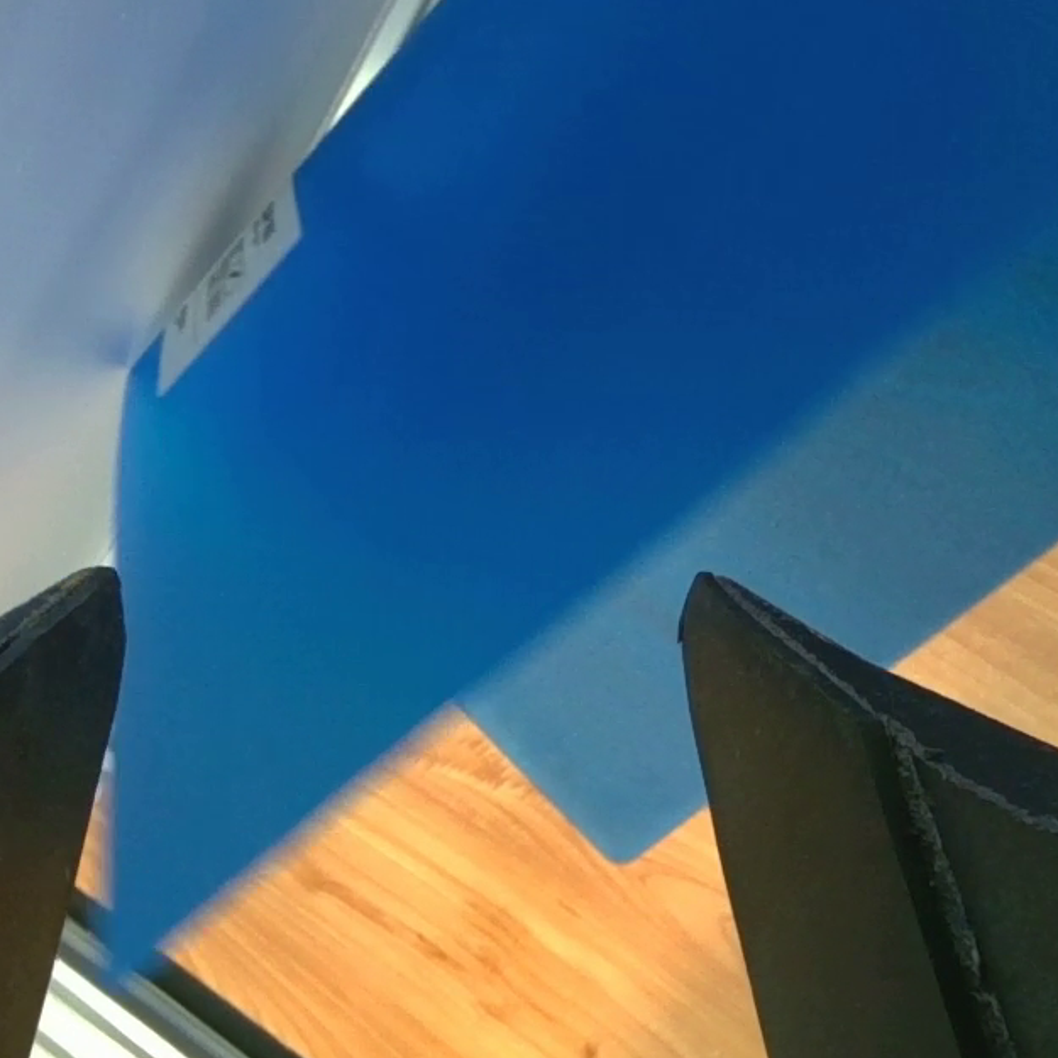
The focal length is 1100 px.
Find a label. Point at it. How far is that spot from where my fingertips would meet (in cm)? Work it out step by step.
Where the fingertips would meet: pixel (402, 605), depth ≈ 14.9 cm
Label: pixel (268, 239), depth ≈ 37.1 cm
Forward = object depth − fingertip depth = 37.1 − 14.9 = 22.2 cm
Right of the fingertips ≈ -4.7 cm
Down from the fingertips ≈ -9.5 cm
Distance = √(forward² + right² + down²) = √(22.2² + (-4.7)² + (-9.5)²) = 24.6 cm
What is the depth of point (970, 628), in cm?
34.7
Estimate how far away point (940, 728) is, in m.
0.09
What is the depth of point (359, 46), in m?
0.38
